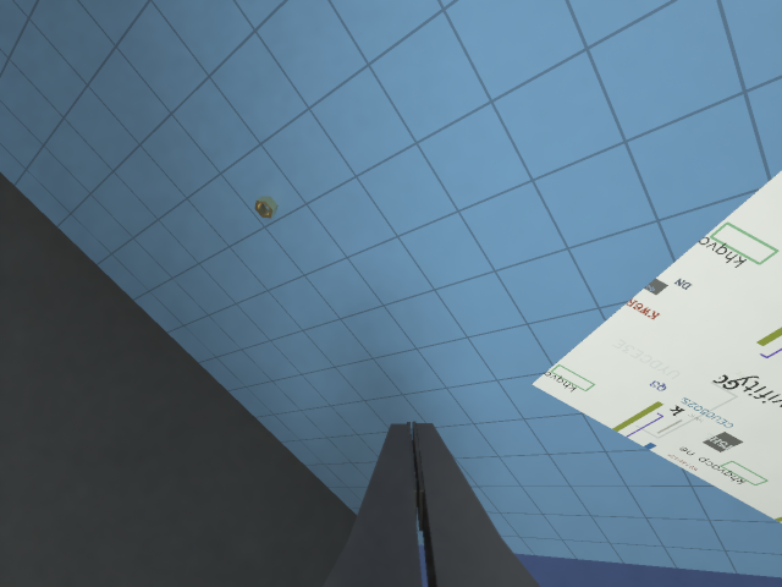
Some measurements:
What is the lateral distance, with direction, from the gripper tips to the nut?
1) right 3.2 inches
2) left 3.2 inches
2
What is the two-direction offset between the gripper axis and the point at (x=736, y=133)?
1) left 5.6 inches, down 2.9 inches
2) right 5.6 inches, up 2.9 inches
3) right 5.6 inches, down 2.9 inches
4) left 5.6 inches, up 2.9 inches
2
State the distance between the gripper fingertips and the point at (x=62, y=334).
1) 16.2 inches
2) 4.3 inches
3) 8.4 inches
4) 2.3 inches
1
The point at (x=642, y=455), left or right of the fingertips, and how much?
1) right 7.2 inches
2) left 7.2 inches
1
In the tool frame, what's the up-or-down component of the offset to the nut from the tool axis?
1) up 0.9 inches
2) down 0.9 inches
1
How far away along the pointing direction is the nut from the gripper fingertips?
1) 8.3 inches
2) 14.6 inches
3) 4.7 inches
1
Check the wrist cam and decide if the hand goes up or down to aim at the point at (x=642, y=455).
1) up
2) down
2
